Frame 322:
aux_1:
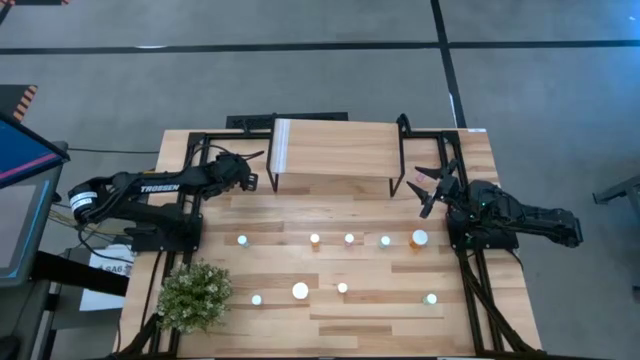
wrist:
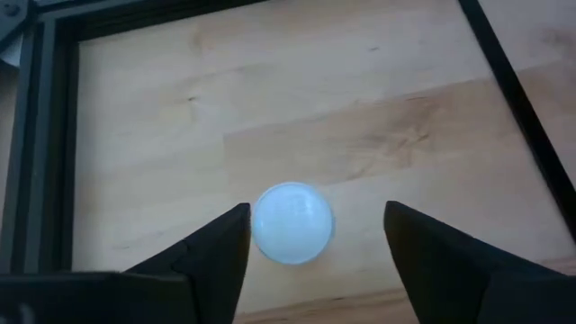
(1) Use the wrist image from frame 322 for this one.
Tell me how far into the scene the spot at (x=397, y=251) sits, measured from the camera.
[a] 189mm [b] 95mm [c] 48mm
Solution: b
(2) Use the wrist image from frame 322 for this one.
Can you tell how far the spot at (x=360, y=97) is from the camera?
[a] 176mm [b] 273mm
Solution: a
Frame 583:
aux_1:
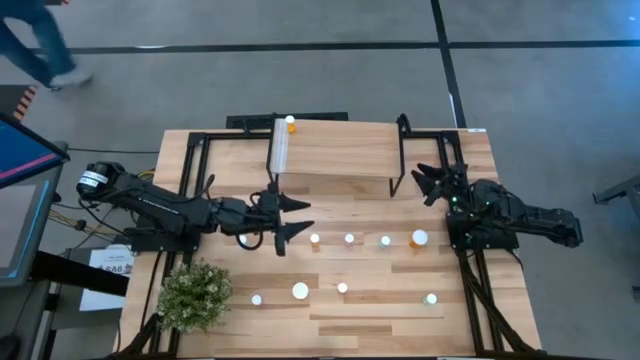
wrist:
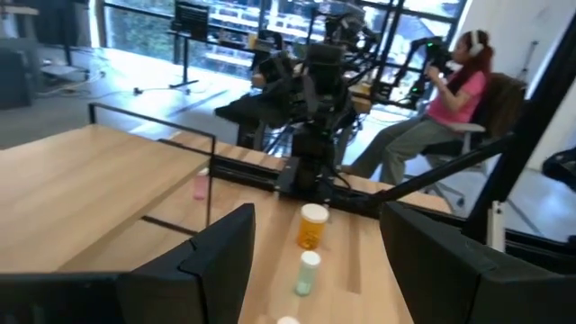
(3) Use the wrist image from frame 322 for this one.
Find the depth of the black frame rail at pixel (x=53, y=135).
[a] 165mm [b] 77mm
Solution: a
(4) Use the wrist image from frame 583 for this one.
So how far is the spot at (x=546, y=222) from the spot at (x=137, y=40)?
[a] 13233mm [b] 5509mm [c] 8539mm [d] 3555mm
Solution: b
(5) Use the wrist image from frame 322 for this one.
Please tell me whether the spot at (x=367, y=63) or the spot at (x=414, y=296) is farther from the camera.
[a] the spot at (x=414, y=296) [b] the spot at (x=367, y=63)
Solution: b
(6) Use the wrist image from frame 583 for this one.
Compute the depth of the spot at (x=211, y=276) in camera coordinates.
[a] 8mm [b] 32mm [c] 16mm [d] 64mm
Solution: d
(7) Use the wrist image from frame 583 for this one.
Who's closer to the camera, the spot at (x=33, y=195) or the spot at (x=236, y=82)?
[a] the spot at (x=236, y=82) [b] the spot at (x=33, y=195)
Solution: b
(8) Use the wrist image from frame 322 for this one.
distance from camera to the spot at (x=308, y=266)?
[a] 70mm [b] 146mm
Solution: b
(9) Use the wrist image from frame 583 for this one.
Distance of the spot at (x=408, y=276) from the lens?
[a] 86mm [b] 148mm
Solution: a
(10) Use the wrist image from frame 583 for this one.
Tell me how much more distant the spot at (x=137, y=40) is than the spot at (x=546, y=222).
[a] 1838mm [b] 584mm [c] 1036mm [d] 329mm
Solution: a
